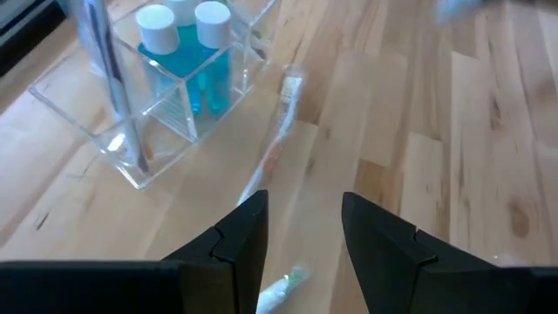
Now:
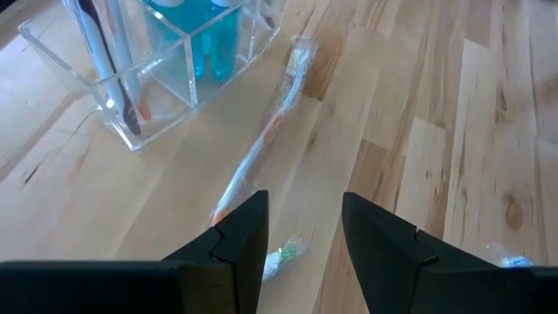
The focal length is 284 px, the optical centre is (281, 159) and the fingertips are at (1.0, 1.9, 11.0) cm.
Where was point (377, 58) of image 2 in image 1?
[368, 78]
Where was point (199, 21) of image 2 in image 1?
[192, 65]
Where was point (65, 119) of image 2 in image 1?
[73, 164]
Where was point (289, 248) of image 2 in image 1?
[295, 274]
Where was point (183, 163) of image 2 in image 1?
[188, 197]
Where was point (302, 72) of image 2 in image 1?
[295, 99]
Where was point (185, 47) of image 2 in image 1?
[180, 90]
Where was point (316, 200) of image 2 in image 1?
[320, 221]
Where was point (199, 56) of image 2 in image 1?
[196, 92]
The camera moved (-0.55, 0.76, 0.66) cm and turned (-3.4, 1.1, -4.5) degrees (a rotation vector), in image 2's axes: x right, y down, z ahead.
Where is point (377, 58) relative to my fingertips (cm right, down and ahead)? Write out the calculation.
Same point in image 1: (368, 78)
Lens distortion: small
Without the rotation = (368, 78) rotated by (3.4, -1.1, 4.5) degrees = (370, 67)
Shift in y = 67 - 58 = 9 px, too small to triangulate
Estimated depth: about 29.8 cm
Right of the camera: about 10.3 cm
Down from the camera: about -10.8 cm
From the fingertips = (right, down, depth) - fingertips = (10.3, -10.8, 29.8) - (1.0, 1.9, 11.0) = (9.3, -12.7, 18.8) cm
Between the fingers? no
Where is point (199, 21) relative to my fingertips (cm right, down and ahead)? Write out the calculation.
Same point in image 1: (192, 65)
Lens distortion: small
Without the rotation = (192, 65) rotated by (3.4, -1.1, 4.5) degrees = (192, 38)
Shift in y = 38 - 21 = 17 px
Pixels from centre = 38 - 159 = -121 px
Depth = (focal length * move down - pixels from centre * move ahead) / shift = (284 * 0.76 - (-121) * 0.66) / 17 = (215.84 - (-79.86)) / 17 = 295.7 / 17 = 17.4 cm
Right of the camera: about -5.1 cm
Down from the camera: about -8.6 cm
From the fingertips = (right, down, depth) - fingertips = (-5.1, -8.6, 17.4) - (1.0, 1.9, 11.0) = (-6.1, -10.5, 6.4) cm
Between the fingers? no
